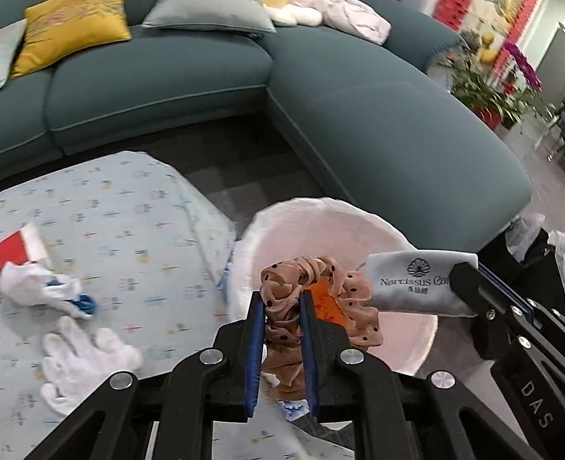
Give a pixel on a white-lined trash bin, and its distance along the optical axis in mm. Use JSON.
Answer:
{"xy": [396, 343], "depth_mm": 359}

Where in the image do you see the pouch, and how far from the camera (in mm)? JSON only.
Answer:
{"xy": [413, 285], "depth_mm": 154}

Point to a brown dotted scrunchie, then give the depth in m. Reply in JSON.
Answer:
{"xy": [341, 295], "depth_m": 0.142}

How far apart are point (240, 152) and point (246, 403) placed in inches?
43.65

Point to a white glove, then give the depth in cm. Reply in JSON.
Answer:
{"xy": [82, 356], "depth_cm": 23.8}

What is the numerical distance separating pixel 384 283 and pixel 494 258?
846 millimetres

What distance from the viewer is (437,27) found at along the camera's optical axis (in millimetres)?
1067

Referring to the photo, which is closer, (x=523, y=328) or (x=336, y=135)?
(x=523, y=328)

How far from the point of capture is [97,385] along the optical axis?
22.6cm

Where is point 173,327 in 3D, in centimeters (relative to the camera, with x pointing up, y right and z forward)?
(-10.1, -11.2, 28.3)

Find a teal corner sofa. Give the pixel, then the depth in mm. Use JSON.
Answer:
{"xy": [353, 110], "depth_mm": 683}

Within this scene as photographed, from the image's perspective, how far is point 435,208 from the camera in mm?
558

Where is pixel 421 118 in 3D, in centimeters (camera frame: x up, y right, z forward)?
(30.3, 38.3, 71.9)

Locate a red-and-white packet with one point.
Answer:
(16,253)

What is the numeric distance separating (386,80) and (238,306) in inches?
33.57

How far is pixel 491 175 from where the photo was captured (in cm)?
68.5

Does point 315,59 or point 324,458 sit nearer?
point 324,458

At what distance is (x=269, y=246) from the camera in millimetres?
368

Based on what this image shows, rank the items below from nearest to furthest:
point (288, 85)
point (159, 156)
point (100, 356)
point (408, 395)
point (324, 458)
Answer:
1. point (408, 395)
2. point (100, 356)
3. point (324, 458)
4. point (288, 85)
5. point (159, 156)

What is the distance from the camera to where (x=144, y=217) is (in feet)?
1.152

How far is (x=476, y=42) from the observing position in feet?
5.069

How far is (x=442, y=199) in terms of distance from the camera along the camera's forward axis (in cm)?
57.0

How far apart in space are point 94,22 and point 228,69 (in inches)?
19.23
